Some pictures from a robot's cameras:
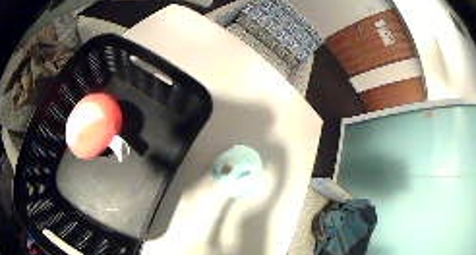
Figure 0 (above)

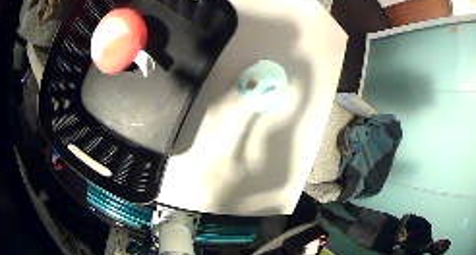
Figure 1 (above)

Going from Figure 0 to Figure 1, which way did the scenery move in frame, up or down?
Up.
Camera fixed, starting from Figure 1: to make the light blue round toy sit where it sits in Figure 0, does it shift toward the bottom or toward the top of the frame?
Toward the bottom.
